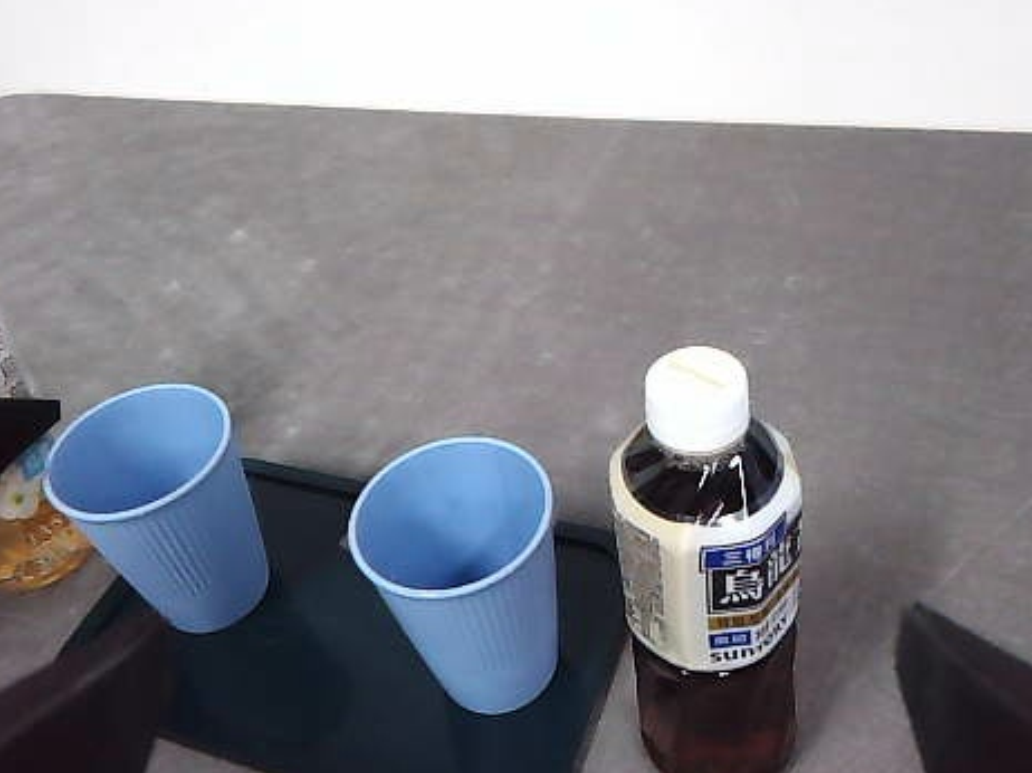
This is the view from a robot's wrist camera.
How wide do my fingers need to spread to hold the blue cup at (146,470)? Report lengths in mm. No need to be exact. Digits only. 75
The blue cup at (146,470) — depth? Report lengths in mm. No need to be exact. Digits only. 495
is the cap at (698,385) over 70 millimetres wide
Write 1 for yes and 0 for no. 0
